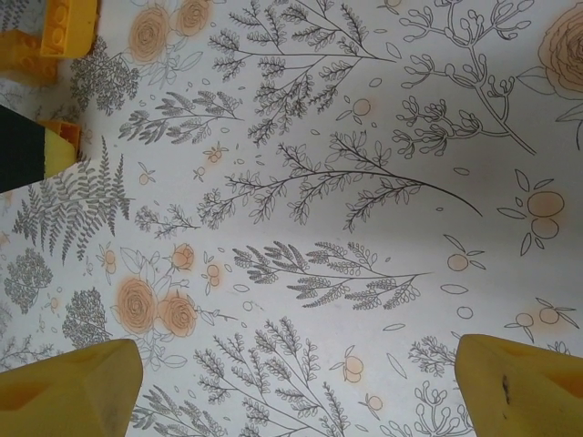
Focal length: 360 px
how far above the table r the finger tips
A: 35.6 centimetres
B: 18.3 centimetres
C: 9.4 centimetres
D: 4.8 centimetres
C
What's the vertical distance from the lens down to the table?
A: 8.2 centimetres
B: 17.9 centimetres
B
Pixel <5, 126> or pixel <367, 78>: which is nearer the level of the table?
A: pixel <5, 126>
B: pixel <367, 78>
B
